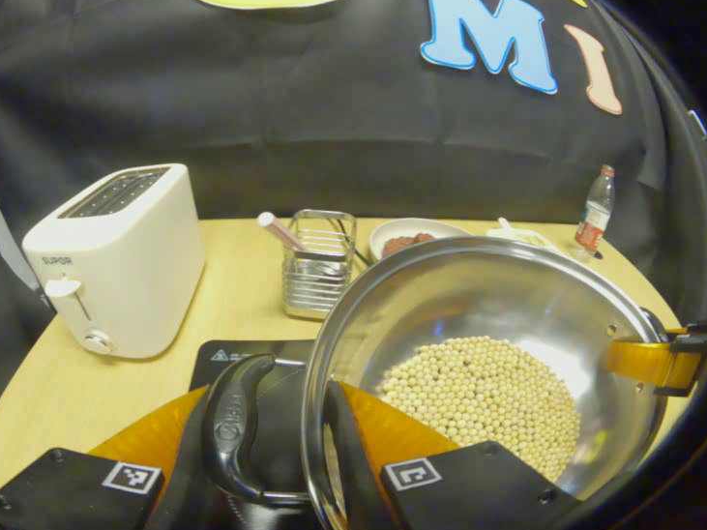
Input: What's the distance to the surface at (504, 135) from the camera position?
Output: approximately 0.570 metres
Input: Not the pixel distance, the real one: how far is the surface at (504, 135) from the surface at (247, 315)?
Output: approximately 0.647 metres
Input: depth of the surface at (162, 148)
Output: approximately 0.449 metres
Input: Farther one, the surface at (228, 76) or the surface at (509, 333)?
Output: the surface at (228, 76)
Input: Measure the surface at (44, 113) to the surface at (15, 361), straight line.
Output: approximately 0.647 metres
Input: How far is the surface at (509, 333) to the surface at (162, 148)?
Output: approximately 0.614 metres
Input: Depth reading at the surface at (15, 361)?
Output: approximately 0.345 metres
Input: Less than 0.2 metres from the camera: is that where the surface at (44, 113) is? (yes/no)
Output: no
